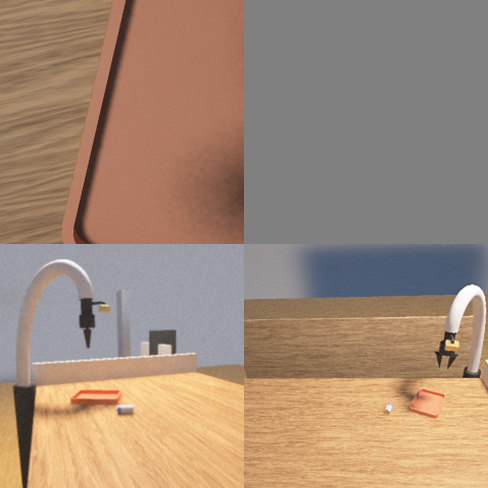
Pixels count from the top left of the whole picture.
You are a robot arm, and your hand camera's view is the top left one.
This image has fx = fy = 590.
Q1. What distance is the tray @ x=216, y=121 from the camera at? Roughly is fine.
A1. About 323 mm

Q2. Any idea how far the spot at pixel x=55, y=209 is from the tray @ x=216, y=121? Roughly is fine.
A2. About 101 mm

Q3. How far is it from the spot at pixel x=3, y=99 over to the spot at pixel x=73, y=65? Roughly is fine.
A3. About 42 mm

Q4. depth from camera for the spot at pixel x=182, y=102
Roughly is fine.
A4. About 320 mm

